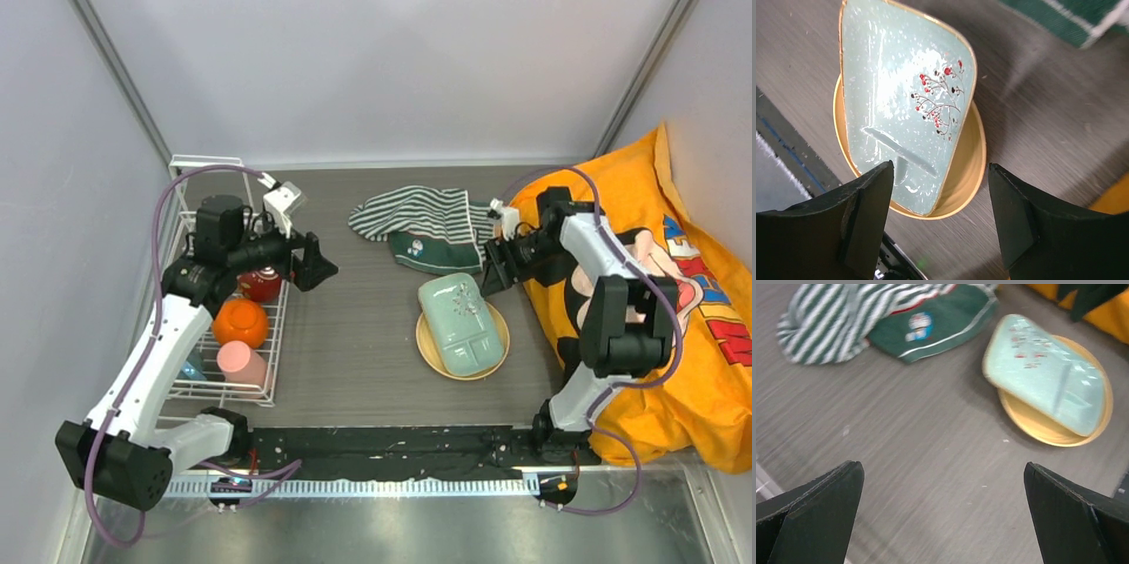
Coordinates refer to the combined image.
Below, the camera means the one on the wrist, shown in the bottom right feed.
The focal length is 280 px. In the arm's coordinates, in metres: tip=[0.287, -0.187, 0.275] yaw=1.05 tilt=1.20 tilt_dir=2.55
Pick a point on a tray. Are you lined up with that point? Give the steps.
Tray: pixel (1049, 381)
Spot straight below the gripper: (913, 504)
Offset right in the picture ≈ 0.210 m
Offset up in the picture ≈ 0.192 m
Picture right, in the arm's axes = (cos(yaw), sin(yaw)) = (cos(1.05), sin(1.05)) = (0.498, 0.867)
Picture up, in the arm's axes = (-sin(yaw), cos(yaw)) = (-0.867, 0.498)
Move = offset right × picture right + offset up × picture up = 0.210 × (0.498, 0.867) + 0.192 × (-0.867, 0.498) = (-0.062, 0.278) m
Goal = tip + move = (0.287, -0.187) + (-0.062, 0.278) = (0.225, 0.091) m
Distance to move = √((-0.062)² + 0.278²) = 0.285 m
Lined up (within 0.02 m)? 0.285 ≥ 0.02, so no
